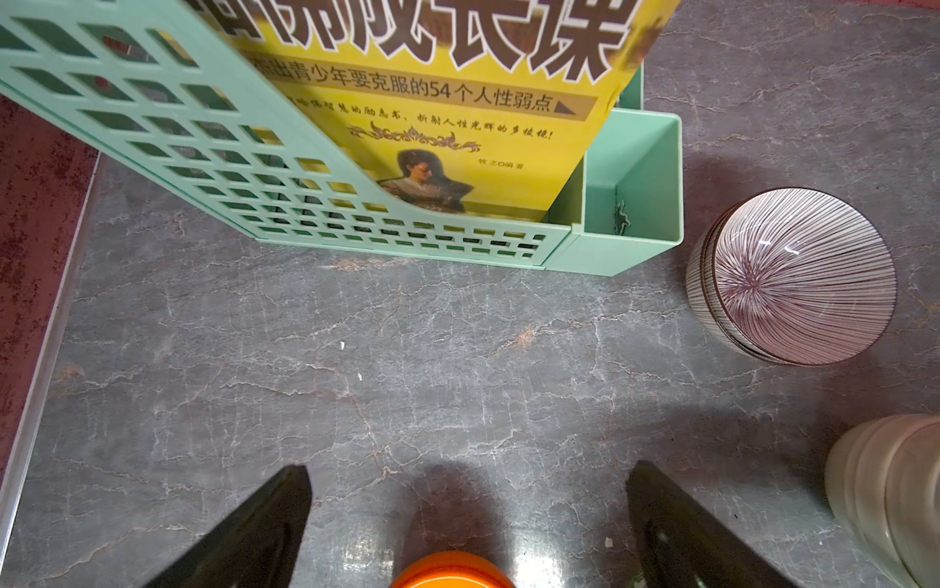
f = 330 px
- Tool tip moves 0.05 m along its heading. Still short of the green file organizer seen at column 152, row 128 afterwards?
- Yes
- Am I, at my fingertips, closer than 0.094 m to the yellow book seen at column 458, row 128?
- No
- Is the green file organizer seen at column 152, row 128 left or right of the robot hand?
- My answer: left.
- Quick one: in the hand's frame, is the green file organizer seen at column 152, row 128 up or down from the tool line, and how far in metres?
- 0.083 m up in the wrist view.
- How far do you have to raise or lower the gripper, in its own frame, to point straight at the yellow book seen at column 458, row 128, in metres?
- Shift 0.082 m up.
